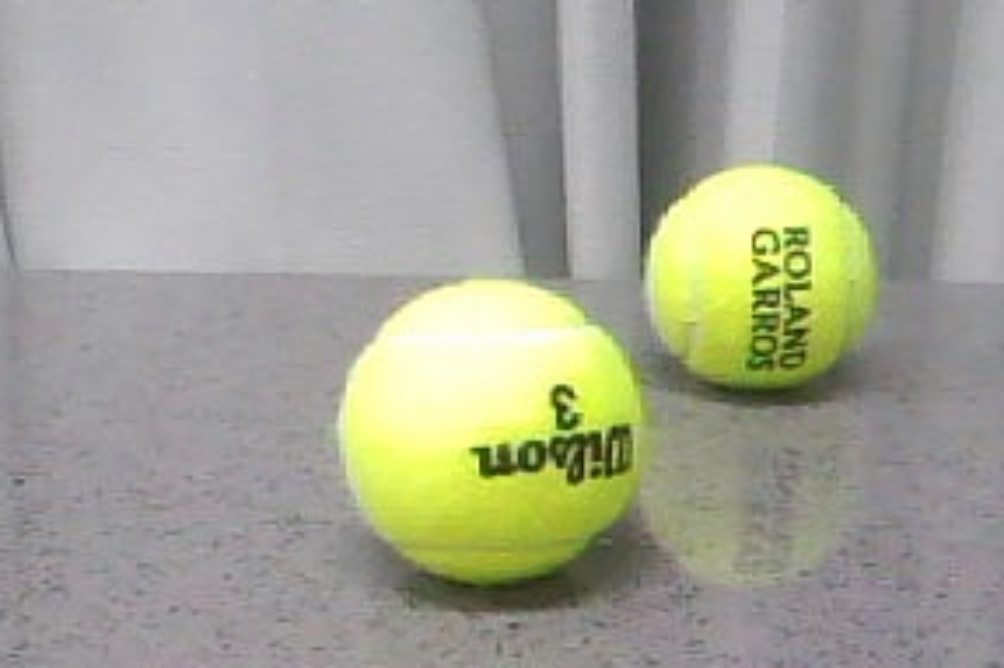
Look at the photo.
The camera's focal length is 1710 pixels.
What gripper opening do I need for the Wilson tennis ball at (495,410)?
I'd say 6.5 cm.
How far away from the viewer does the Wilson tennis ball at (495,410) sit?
35.6 cm.
